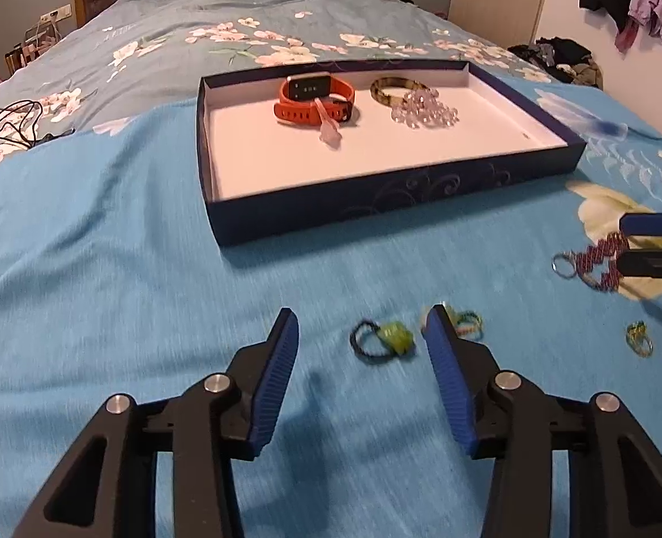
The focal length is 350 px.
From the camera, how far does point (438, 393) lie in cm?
13.7

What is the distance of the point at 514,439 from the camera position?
58 millimetres

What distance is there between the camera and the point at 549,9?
125.5 cm

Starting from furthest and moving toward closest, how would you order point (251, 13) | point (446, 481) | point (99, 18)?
point (99, 18), point (251, 13), point (446, 481)

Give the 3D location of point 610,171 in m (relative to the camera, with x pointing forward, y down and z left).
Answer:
(0.257, -0.090, -0.280)

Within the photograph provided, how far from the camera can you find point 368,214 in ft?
0.662

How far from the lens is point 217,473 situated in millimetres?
55

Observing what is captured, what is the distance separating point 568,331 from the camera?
153mm

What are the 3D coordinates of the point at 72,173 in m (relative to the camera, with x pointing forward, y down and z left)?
(0.221, -0.069, 0.215)

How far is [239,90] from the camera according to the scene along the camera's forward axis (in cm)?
28.5

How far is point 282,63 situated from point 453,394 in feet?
1.845

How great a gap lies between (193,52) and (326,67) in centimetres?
35.7

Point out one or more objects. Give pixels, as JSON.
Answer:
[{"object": "green hair tie", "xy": [383, 341]}]

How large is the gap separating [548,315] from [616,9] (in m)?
1.703

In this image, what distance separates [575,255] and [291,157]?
0.207 meters

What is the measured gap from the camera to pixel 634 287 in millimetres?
169

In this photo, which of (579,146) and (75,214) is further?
(579,146)

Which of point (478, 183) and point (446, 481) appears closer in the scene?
point (446, 481)
